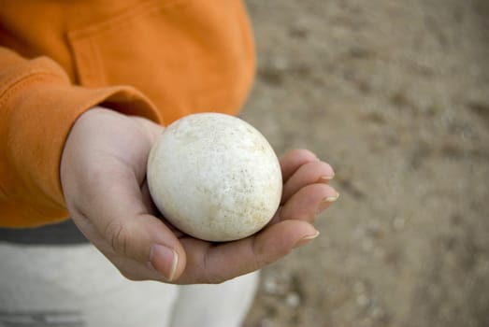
Query: What does the egg at pixel column 214, row 177 measure across? Round it. Answer in a sentence.
Result: The true width of the egg at pixel column 214, row 177 is 3 inches.
